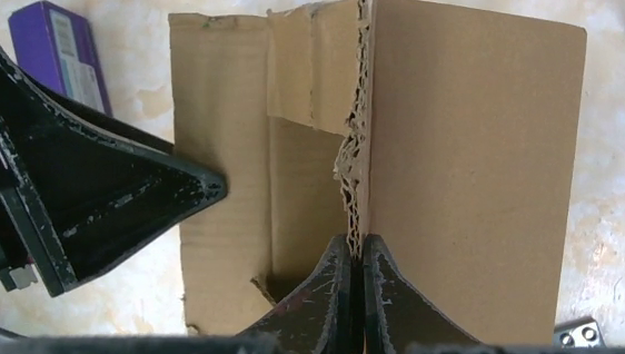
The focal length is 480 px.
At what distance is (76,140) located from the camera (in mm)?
190

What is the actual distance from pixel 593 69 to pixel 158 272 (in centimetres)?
40.0

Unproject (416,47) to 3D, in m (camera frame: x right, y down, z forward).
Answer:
(0.040, -0.050, 0.181)

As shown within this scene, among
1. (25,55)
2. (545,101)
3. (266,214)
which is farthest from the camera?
(25,55)

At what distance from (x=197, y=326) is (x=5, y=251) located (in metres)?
0.091

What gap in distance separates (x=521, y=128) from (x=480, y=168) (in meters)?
0.026

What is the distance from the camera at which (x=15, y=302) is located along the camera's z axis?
1.617ft

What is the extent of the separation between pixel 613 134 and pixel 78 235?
1.136ft

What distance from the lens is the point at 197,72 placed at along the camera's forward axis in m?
0.240

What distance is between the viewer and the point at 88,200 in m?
0.203

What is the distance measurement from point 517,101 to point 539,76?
15 mm

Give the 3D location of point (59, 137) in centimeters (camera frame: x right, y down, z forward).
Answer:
(-9.1, -1.4, 18.6)

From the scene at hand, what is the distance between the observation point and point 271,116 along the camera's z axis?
0.238 m

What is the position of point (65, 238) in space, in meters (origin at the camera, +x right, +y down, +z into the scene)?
(-0.095, 0.024, 0.198)

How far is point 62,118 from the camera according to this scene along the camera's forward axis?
0.603 feet

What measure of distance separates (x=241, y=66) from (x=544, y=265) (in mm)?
174

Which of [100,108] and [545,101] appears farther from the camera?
[100,108]

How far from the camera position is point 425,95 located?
0.187 meters

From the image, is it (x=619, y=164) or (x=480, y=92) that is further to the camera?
(x=619, y=164)

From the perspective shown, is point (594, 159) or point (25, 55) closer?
point (594, 159)

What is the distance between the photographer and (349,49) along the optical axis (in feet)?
0.547

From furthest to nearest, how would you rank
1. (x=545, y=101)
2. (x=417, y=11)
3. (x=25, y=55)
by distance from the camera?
(x=25, y=55), (x=545, y=101), (x=417, y=11)

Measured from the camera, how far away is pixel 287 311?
0.088 meters
